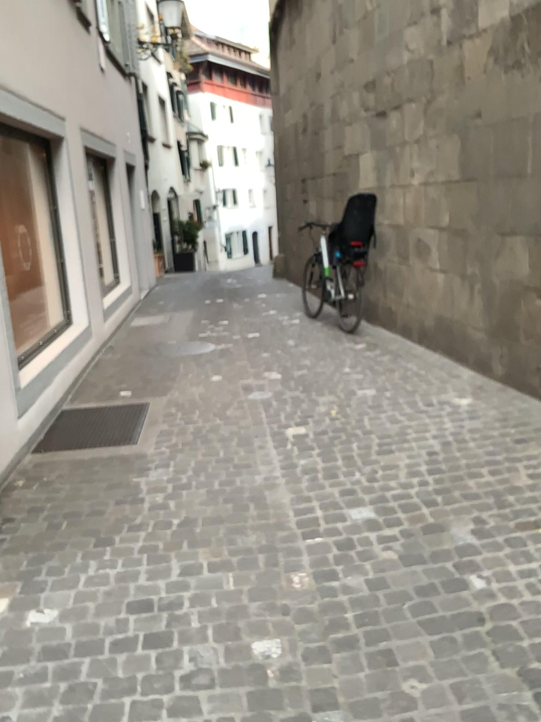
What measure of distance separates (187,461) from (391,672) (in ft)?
6.76

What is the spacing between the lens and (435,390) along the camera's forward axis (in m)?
4.92

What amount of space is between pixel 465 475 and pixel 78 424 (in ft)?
8.56

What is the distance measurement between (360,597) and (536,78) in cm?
319

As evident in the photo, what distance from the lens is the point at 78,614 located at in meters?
2.67

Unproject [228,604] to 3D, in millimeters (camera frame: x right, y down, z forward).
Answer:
(-154, 883, 2697)

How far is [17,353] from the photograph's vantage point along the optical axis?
4.58m

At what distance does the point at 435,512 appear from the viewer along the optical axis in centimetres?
323

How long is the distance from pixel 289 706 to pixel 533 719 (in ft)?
2.22

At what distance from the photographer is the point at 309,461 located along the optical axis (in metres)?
3.98

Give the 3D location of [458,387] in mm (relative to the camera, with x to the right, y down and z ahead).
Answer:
(1256, 172, 4911)

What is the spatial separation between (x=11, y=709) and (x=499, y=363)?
371cm

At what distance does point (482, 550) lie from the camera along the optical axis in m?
2.88

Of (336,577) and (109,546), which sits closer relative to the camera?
(336,577)

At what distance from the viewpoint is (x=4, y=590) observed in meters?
2.86

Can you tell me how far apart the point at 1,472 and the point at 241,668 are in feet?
6.82

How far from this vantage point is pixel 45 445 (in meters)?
4.58

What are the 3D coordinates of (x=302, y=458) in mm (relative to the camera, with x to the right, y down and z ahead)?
(177, 533, 4042)

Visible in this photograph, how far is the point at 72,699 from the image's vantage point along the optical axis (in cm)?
224
